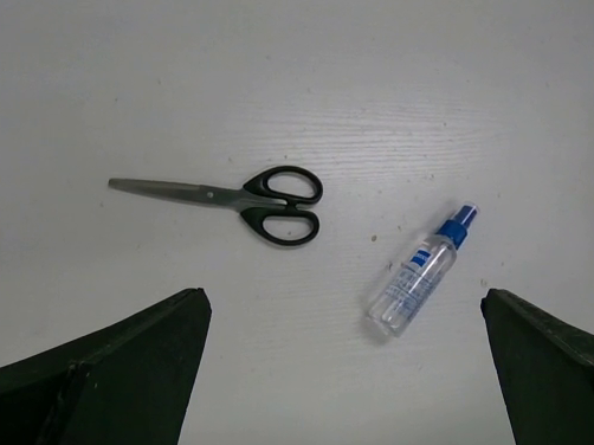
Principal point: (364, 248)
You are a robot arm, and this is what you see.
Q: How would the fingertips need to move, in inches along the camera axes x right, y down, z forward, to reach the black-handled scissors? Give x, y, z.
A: (-3.0, -2.0, 8.3)
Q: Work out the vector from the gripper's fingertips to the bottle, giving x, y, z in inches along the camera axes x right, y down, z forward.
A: (2.0, 0.2, 8.5)
